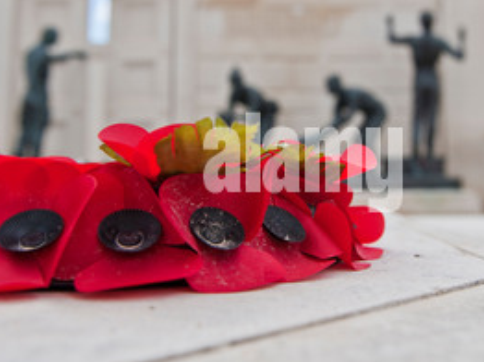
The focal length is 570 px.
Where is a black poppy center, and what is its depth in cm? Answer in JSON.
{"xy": [30, 231], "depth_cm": 25.1}
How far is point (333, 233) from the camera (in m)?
0.340
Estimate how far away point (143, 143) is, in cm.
26.7
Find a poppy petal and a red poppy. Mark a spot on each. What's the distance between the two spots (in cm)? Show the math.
Poppy petal: at (139, 268), depth: about 25.3 cm
Red poppy: at (12, 226), depth: about 25.4 cm
Offset across the image: about 6.0 cm
Depth offset = 25.4 - 25.3 = 0.1 cm
Distance = sqrt(offset across the image^2 + depth offset^2) = sqrt(6.0^2 + 0.1^2) = 6.0 cm
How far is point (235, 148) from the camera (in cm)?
27.0
